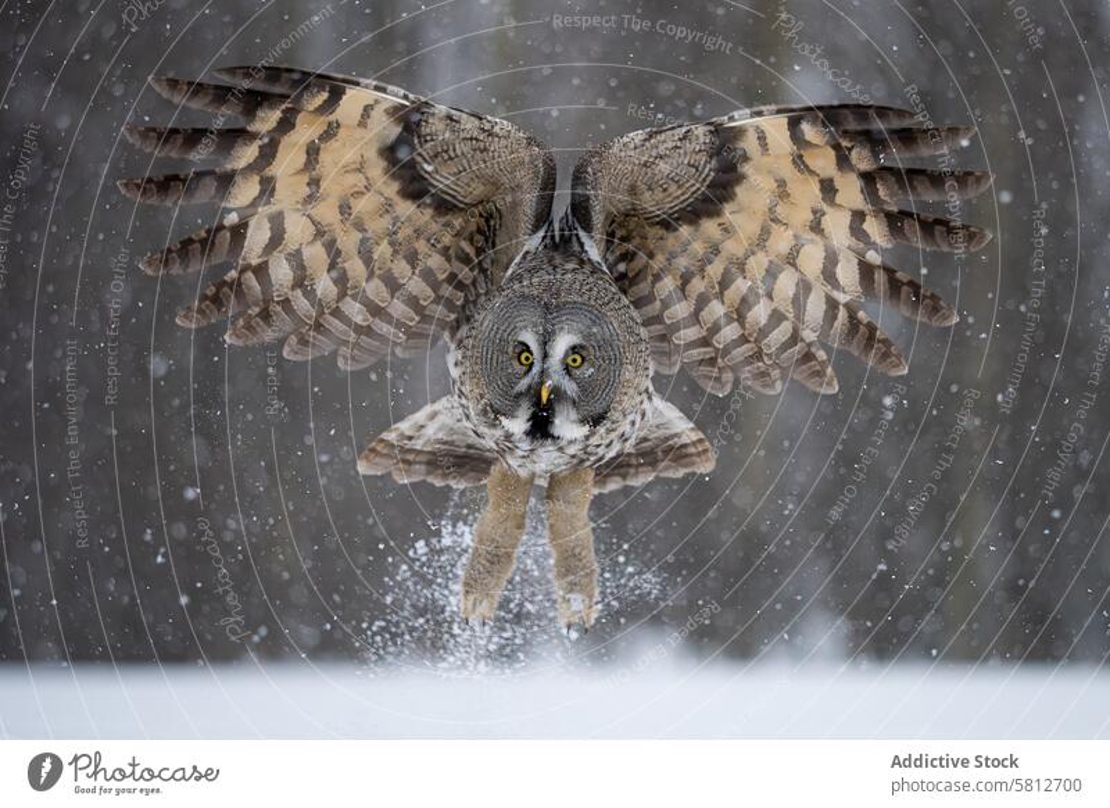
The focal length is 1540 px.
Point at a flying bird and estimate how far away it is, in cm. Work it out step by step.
Pixel: (550, 282)
Endpoints: (154, 254), (952, 310)
Apparent size = √((952 - 154)² + (310 - 254)²) = 800 px
True size ≈ 104.0 cm
Distance from the camera = focal length · true size / apparent size = 1540 · 104.0 / 800 = 200.2 cm
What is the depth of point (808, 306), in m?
2.10
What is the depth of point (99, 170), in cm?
231.4
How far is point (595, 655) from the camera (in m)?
2.39
